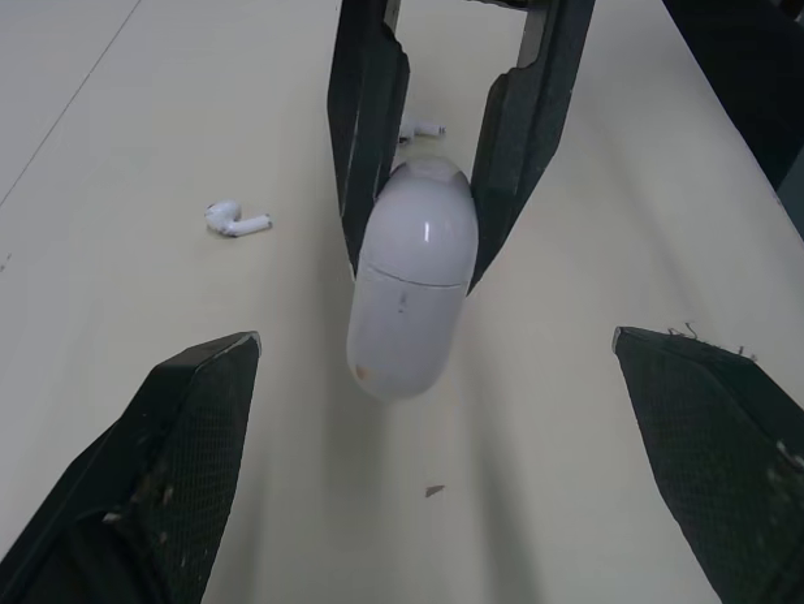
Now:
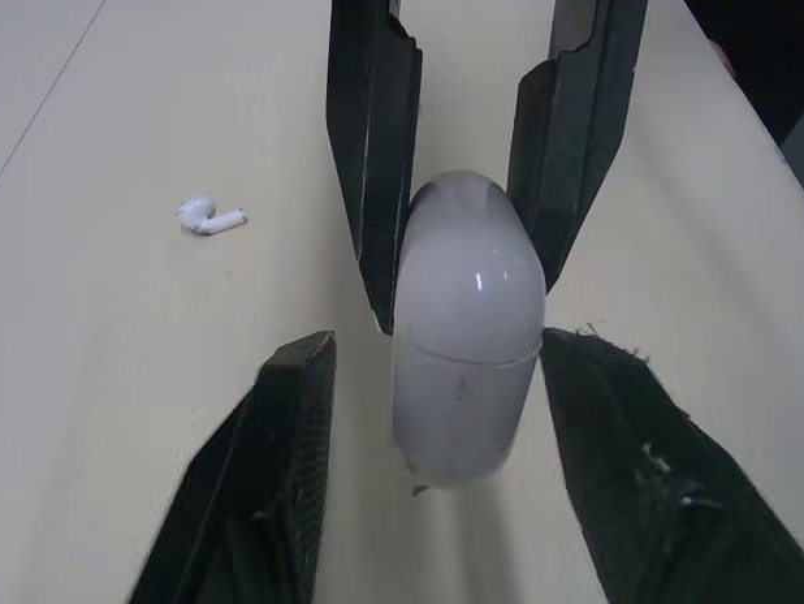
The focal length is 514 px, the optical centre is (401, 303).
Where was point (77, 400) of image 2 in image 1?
[100, 388]
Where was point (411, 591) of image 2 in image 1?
[424, 586]
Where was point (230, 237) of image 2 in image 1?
[255, 240]
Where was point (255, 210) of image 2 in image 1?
[280, 216]
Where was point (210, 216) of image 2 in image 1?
[236, 219]
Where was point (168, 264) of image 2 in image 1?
[193, 263]
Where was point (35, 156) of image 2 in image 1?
[63, 151]
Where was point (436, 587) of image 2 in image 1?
[447, 584]
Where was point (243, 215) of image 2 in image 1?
[269, 220]
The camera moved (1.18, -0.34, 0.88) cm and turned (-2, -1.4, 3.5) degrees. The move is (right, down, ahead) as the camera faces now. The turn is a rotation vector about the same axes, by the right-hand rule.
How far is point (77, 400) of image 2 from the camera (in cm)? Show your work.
Same point in image 1: (100, 388)
Lens distortion: small
With the camera's turn undone = (100, 388) rotated by (2, 1.4, -3.5) degrees = (123, 386)
Parallax in x = 123 − 77 = 46 px
Pixels from centre = 123 − 401 = -278 px
Depth = (focal length × move right − pixels from centre × move ahead) ÷ parallax = (514 × 1.18 − (-278) × 0.88) ÷ 46 = (606.52 − (-244.64)) ÷ 46 = 851.16 ÷ 46 = 18.5 cm
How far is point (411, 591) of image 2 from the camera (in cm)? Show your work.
Same point in image 1: (424, 586)
Lens distortion: small
With the camera's turn undone = (424, 586) rotated by (2, 1.4, -3.5) degrees = (452, 561)
Parallax in x = 452 − 411 = 41 px
Pixels from centre = 452 − 401 = 51 px
Depth = (focal length × move right − pixels from centre × move ahead) ÷ parallax = (514 × 1.18 − 51 × 0.88) ÷ 41 = (606.52 − 44.88) ÷ 41 = 561.64 ÷ 41 = 13.7 cm
